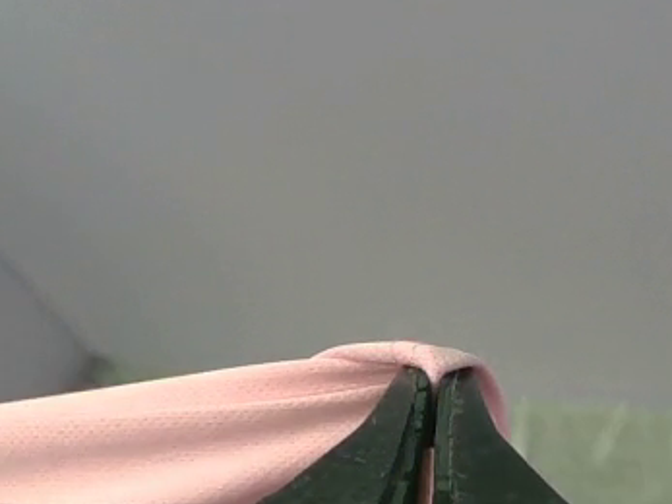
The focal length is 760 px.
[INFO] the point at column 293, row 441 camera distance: 0.18m
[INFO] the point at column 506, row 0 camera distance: 0.40m
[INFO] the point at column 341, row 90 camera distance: 0.50m
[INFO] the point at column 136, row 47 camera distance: 0.56m
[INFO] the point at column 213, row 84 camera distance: 0.55m
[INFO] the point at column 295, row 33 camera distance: 0.49m
